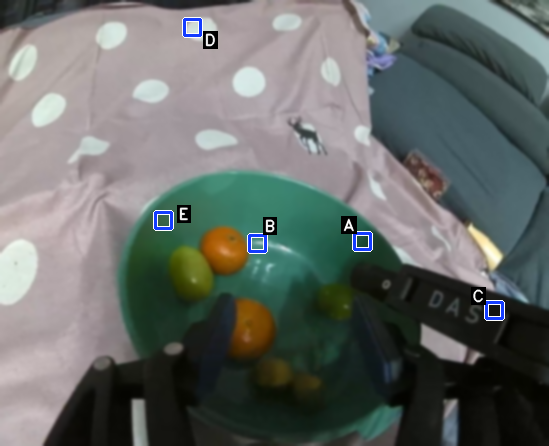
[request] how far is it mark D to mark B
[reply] About 48.9 centimetres.
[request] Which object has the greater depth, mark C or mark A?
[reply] Mark A.
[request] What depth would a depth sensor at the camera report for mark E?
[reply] About 16.8 centimetres.
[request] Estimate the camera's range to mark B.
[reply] About 25.0 centimetres.
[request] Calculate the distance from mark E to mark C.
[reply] About 18.4 centimetres.
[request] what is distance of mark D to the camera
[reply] About 40.8 centimetres.
